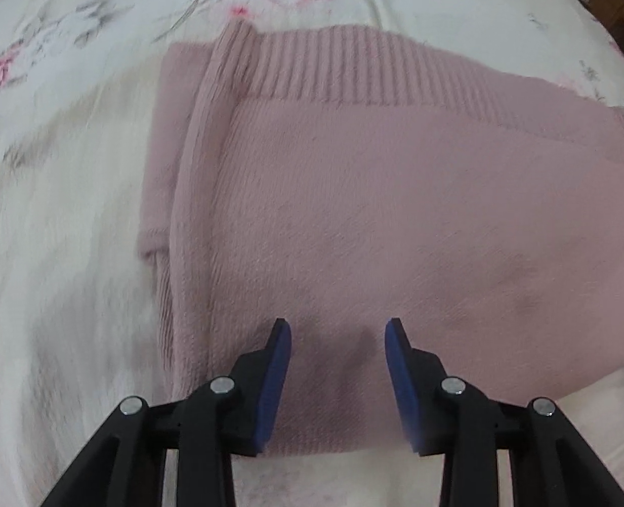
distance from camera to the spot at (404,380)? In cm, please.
8.6 cm
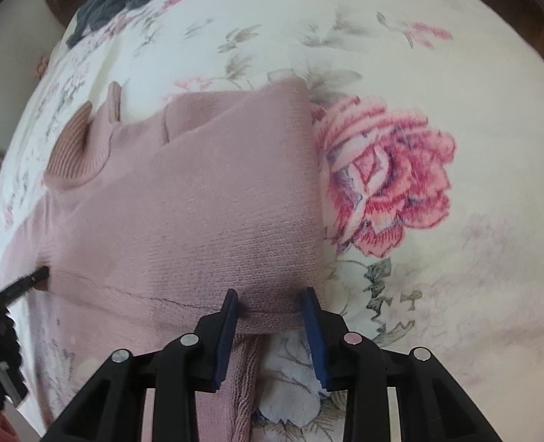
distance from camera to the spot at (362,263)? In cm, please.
11.5 cm
